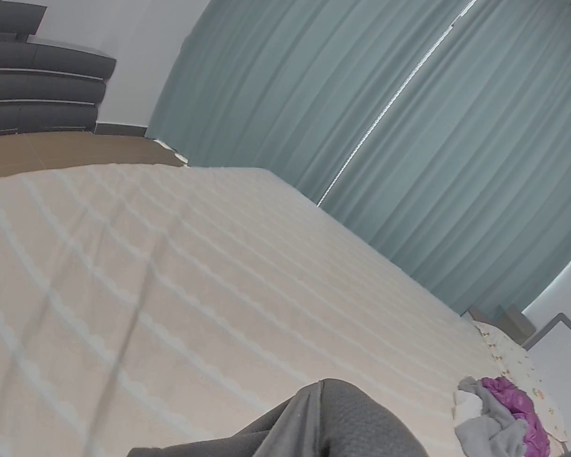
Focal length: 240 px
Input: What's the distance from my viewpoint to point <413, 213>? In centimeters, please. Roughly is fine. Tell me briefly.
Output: Point <413, 213> appears at a camera distance of 137cm.
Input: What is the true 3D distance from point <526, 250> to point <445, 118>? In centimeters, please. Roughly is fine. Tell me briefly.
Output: Between point <526, 250> and point <445, 118>, the distance is 103cm.
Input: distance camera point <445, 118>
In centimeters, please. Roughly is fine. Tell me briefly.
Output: The camera sees point <445, 118> at a depth of 119cm.
